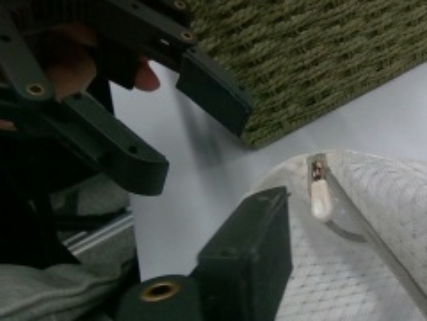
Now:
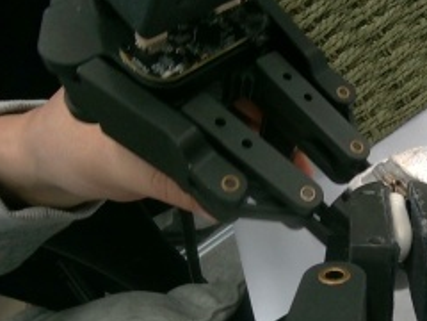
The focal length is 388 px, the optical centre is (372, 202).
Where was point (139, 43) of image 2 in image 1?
out of view
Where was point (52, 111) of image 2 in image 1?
out of view
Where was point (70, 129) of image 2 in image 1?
out of view
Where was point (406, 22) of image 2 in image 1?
[321, 25]
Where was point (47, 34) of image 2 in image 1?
out of view
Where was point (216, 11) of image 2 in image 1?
out of view
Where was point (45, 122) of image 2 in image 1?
out of view
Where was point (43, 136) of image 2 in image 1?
out of view
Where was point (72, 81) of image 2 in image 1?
moved
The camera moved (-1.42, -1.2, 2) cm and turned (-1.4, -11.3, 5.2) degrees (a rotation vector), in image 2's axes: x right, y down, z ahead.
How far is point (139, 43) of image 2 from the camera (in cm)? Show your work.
In image 1: out of view, so can't triangulate
Depth ≈ 11.0 cm
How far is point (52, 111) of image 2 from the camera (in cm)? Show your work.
In image 1: out of view, so can't triangulate
Depth ≈ 16.3 cm
